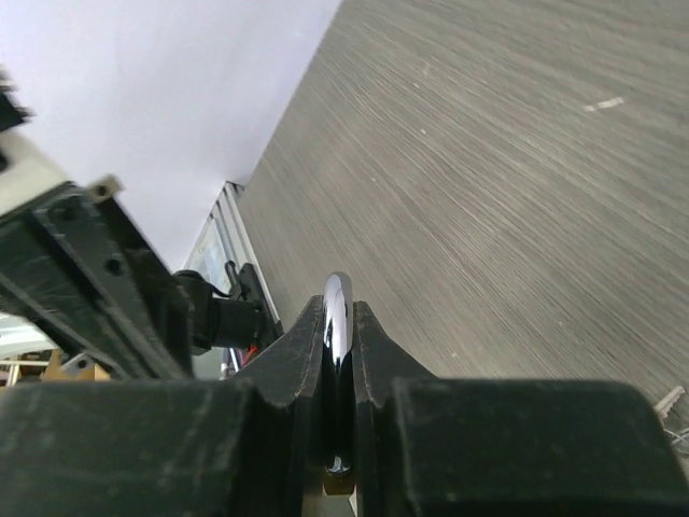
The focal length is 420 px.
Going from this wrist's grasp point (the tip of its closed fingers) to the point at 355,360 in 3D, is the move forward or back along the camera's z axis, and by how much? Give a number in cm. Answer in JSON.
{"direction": "back", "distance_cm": 6.0}

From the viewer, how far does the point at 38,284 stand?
195mm

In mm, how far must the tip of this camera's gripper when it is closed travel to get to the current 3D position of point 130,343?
118

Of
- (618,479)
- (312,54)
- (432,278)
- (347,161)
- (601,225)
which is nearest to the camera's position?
(618,479)

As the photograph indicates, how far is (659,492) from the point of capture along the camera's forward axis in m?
0.029

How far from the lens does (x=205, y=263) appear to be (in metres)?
0.770

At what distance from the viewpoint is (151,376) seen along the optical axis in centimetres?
20.1

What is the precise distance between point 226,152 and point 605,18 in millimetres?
580

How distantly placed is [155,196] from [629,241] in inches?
27.29

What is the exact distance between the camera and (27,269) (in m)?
0.194

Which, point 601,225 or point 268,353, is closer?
point 268,353

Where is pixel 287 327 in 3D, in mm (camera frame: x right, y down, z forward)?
(-71, 85, 516)

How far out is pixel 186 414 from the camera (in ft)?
0.105

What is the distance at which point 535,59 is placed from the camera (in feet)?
1.043

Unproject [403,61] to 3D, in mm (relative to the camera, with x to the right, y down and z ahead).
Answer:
(60, -206, 441)

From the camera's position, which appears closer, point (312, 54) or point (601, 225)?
point (601, 225)

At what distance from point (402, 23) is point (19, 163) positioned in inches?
15.49

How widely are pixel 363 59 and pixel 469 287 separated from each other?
321mm

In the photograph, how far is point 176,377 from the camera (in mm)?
203

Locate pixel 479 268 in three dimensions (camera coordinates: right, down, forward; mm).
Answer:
(102, 8, 322)

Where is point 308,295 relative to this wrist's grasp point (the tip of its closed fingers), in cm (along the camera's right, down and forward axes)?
(-4.1, 2.6, 34.6)

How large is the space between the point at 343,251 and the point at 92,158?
453 mm

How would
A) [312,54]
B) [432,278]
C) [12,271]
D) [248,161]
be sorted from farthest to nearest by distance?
[248,161]
[312,54]
[432,278]
[12,271]

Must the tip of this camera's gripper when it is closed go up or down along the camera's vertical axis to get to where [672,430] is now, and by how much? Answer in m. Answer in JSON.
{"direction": "down", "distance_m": 0.070}

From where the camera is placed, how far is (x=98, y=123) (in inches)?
24.09

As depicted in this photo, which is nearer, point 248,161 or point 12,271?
point 12,271

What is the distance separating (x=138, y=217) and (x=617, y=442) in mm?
806
